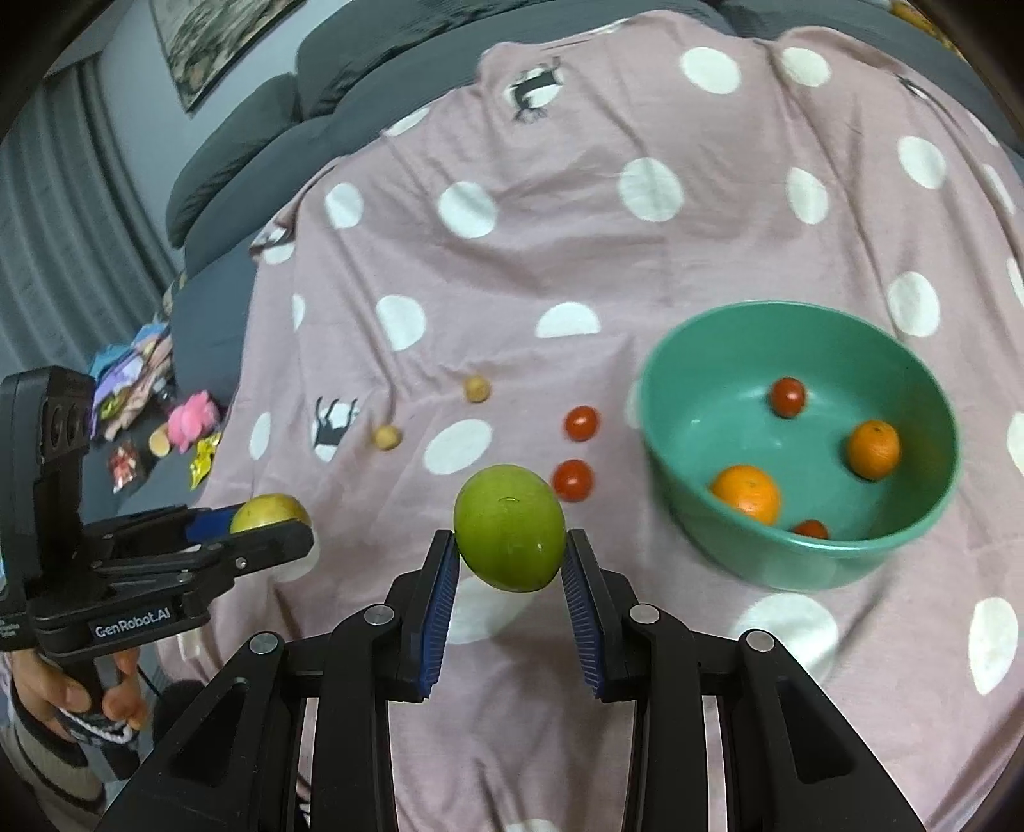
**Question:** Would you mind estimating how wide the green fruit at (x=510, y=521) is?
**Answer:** 0.032 m.

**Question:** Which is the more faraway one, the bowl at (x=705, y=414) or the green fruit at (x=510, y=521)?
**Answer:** The bowl.

